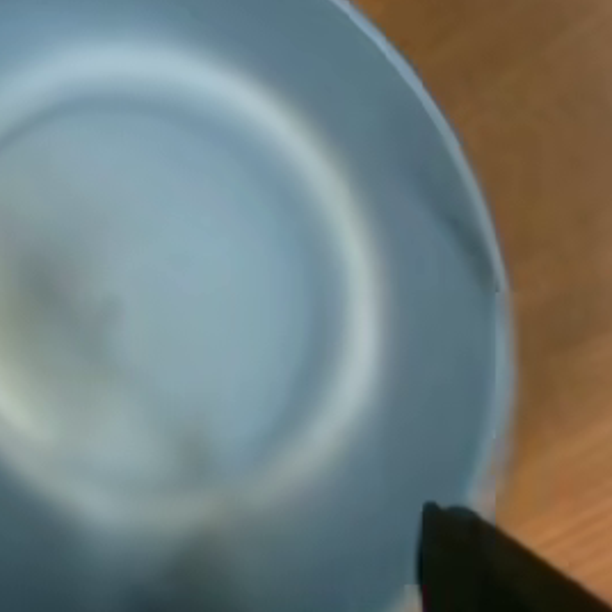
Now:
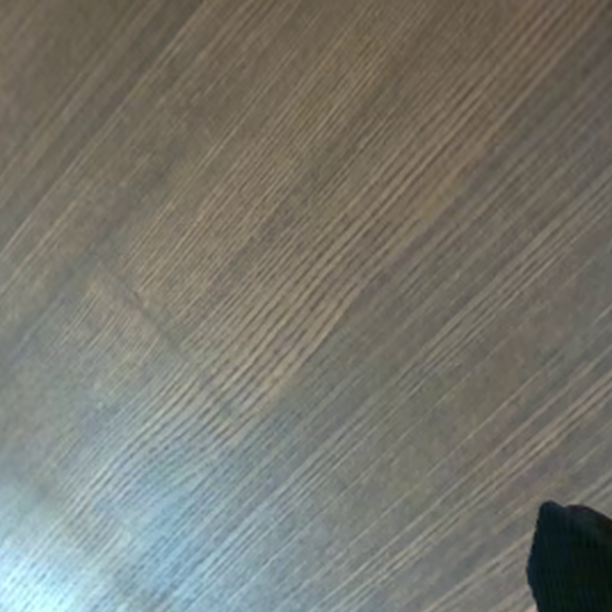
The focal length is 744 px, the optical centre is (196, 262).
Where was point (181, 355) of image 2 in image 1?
out of view
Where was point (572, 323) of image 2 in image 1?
out of view
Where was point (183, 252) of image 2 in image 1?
out of view
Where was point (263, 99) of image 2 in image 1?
out of view
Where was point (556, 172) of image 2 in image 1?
out of view
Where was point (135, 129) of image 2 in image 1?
out of view
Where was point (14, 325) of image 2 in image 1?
out of view
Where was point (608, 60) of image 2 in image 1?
out of view
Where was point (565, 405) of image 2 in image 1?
out of view
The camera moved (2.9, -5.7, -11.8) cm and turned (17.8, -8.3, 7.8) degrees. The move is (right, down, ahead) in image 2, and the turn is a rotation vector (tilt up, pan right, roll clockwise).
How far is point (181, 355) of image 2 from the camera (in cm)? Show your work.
In image 1: out of view, so can't triangulate
Estimated depth ≈ 32.4 cm
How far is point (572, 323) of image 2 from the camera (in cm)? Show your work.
In image 1: out of view, so can't triangulate
Estimated depth ≈ 26.9 cm
